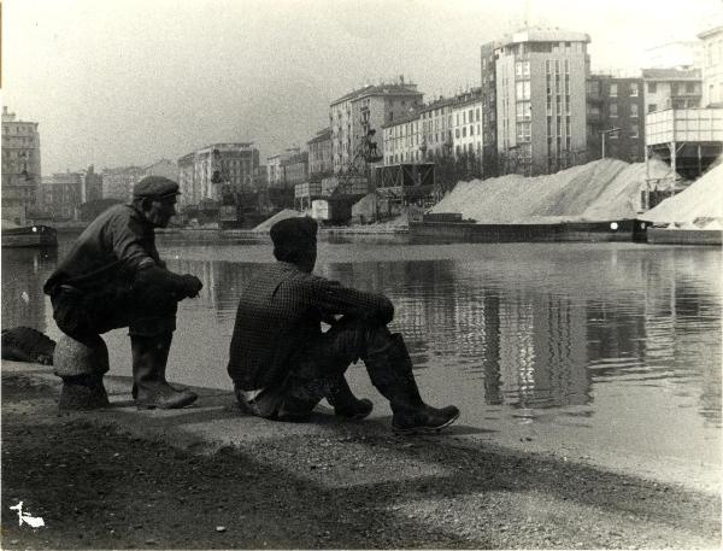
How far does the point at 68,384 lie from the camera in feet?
19.7

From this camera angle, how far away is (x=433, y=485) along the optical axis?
4.38 metres

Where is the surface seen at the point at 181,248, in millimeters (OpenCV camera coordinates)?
(-9759, -1436, 53344)

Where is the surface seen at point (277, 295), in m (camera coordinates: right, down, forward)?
(-0.45, 0.11, 5.25)

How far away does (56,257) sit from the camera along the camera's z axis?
5019 cm

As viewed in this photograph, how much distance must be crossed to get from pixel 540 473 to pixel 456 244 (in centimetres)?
4672

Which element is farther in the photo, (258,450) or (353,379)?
(353,379)

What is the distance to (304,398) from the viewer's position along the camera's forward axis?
5352mm

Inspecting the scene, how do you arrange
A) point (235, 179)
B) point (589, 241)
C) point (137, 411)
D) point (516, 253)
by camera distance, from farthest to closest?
point (235, 179) → point (589, 241) → point (516, 253) → point (137, 411)

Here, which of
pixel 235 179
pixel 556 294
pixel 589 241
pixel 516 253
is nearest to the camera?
pixel 556 294

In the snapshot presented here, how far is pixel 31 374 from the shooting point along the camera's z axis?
307 inches

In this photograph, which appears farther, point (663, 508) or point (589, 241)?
point (589, 241)

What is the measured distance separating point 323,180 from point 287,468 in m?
73.4

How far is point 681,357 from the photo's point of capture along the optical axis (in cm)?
1103

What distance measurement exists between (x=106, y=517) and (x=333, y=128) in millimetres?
67635

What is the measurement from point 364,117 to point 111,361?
61697 mm

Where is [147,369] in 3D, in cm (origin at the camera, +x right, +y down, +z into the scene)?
(-129, 57, 596)

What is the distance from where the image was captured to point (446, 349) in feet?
40.0

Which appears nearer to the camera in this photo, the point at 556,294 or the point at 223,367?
the point at 223,367

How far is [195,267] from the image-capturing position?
35219 mm

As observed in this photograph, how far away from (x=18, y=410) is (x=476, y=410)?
3709mm

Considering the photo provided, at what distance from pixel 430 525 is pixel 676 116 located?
52.9m

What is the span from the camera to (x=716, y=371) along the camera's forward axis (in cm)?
995
